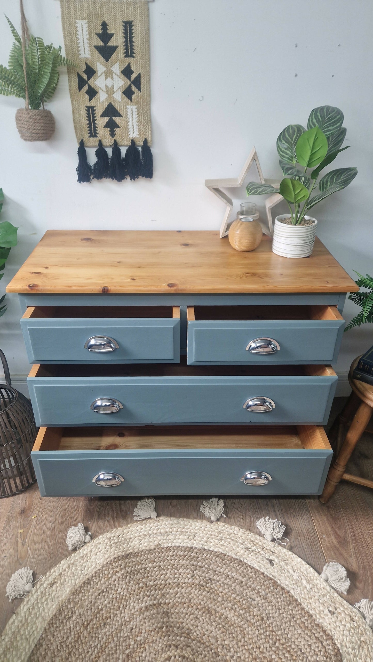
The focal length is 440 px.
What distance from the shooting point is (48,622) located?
114cm

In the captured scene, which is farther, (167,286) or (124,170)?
(124,170)

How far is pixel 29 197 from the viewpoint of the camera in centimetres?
146

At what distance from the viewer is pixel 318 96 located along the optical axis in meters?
1.34

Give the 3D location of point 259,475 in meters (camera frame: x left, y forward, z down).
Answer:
(-0.21, 1.27, 0.42)

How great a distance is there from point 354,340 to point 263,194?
79 cm

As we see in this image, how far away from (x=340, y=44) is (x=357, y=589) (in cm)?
156

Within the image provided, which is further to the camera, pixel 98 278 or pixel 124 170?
pixel 124 170

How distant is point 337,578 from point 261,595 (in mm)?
223

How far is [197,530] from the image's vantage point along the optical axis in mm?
1346

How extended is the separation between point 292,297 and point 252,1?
84 cm

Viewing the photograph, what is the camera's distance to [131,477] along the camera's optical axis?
4.18ft

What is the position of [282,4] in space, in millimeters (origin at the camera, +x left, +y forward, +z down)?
(-269, 1229, -917)

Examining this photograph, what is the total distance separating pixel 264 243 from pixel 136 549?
3.36ft

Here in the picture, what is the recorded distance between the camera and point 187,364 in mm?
1280

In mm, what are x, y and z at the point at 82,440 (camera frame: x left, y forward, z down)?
(335, 1410, 353)

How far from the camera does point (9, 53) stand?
125cm

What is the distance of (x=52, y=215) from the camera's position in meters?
1.50

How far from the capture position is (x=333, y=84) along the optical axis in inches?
52.1

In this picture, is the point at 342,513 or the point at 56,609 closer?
the point at 56,609

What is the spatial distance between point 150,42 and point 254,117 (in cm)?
37
